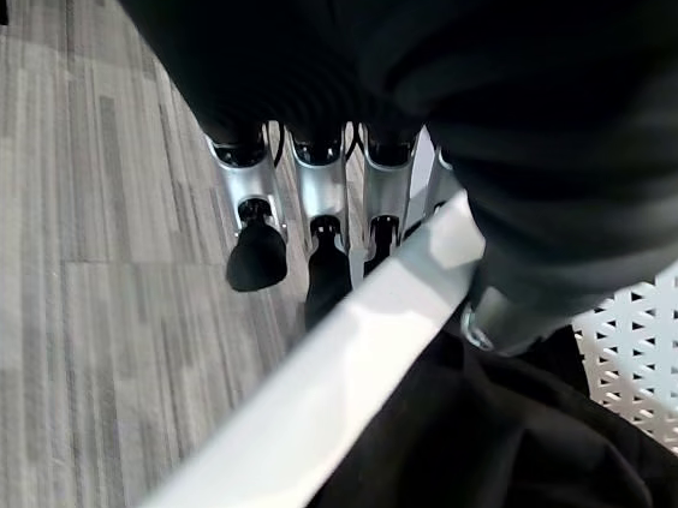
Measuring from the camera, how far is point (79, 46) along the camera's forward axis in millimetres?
960

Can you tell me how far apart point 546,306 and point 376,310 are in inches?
1.53

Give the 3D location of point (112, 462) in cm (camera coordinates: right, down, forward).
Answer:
(-35.4, 32.8, 58.7)

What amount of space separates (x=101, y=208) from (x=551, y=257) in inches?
35.06

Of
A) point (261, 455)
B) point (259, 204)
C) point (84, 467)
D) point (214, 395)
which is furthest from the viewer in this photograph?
point (214, 395)

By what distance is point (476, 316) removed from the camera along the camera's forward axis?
0.098 m

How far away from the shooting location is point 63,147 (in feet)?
2.662

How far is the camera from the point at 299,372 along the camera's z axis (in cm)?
8.5

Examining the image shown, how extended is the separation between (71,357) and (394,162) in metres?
0.714

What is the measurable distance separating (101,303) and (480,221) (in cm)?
77.7

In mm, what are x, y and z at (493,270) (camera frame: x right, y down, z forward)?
(35, 4, 83)

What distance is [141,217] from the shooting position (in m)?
0.824

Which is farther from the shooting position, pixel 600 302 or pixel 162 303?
pixel 162 303

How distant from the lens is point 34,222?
0.706m

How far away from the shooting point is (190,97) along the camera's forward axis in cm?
8.7

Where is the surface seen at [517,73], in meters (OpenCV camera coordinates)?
(0.024, -0.024, 0.051)

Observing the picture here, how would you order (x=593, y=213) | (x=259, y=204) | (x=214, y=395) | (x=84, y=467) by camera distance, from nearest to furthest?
(x=593, y=213) → (x=259, y=204) → (x=84, y=467) → (x=214, y=395)

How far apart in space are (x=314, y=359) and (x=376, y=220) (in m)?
0.073

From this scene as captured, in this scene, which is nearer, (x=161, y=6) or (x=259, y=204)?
(x=161, y=6)

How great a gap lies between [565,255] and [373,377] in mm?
51

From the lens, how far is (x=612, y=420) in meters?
0.180

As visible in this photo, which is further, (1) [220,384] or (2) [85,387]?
(1) [220,384]

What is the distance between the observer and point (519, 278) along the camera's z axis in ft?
0.251
